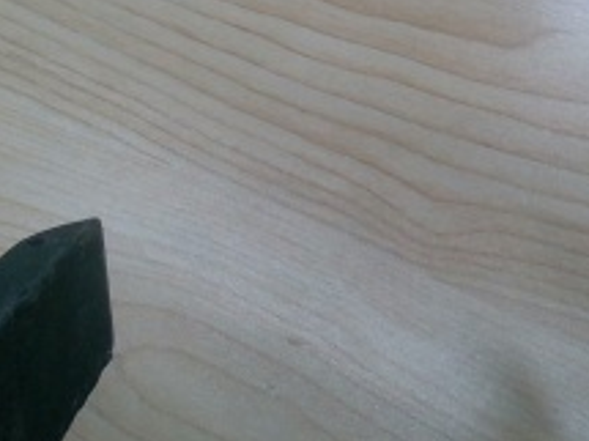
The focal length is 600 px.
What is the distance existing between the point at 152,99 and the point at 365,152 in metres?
0.057

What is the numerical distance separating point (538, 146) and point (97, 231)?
0.346ft

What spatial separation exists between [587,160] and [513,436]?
2.73 inches

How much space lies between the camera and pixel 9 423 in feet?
0.219

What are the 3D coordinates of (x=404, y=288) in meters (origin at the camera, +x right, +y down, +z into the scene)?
(0.024, 0.015, 0.128)

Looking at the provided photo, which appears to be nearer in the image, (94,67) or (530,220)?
(530,220)

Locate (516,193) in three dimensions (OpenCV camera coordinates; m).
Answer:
(0.052, -0.006, 0.138)

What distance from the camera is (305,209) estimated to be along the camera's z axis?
0.453 ft

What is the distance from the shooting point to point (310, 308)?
127 mm

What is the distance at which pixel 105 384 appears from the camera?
12.1 centimetres

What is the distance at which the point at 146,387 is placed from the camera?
12.0 cm

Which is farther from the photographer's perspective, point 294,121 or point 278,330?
point 294,121

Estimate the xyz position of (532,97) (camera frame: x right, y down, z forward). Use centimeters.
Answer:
(6.2, -3.2, 15.1)

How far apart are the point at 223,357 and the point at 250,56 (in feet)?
0.271

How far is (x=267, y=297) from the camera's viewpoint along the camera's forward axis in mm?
128

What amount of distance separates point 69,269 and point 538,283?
0.310ft

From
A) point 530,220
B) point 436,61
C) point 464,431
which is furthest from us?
point 436,61

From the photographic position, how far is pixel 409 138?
0.480 feet

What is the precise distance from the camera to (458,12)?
16.7cm

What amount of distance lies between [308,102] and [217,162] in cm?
2.9

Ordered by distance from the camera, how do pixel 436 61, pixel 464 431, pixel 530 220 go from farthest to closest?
1. pixel 436 61
2. pixel 530 220
3. pixel 464 431

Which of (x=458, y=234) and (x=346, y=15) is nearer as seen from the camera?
(x=458, y=234)

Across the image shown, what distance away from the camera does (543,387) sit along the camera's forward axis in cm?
11.7
